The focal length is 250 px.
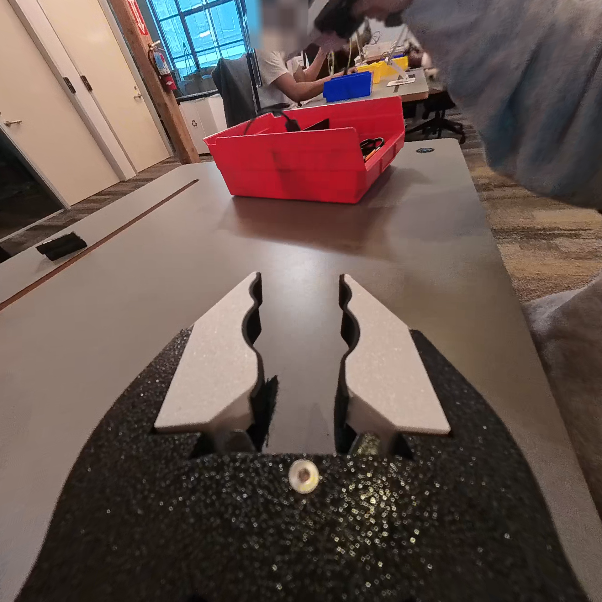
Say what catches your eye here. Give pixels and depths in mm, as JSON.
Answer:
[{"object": "grey table", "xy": [136, 293], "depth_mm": 311}, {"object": "small black block", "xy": [61, 245], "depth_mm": 421}, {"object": "red bin", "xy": [293, 163], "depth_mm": 385}]

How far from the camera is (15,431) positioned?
197 mm

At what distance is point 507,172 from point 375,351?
371mm

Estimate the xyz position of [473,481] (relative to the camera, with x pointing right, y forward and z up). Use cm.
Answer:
(3.6, 5.3, -3.8)

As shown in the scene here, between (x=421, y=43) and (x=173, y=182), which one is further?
(x=173, y=182)

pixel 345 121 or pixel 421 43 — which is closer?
pixel 421 43

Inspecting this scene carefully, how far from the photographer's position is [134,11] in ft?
8.116

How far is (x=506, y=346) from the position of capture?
0.182 m

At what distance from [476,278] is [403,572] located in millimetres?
253

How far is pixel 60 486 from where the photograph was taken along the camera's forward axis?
163mm

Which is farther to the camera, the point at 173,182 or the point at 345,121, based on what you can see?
the point at 173,182

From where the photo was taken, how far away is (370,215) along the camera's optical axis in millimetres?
358

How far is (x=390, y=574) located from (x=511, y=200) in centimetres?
225.9

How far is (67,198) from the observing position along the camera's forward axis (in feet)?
10.573

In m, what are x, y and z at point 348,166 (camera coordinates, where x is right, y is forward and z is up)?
(0.065, 0.347, 0.185)

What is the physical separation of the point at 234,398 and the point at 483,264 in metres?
0.272

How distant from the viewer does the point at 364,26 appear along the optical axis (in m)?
3.188

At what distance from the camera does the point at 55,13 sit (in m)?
2.930
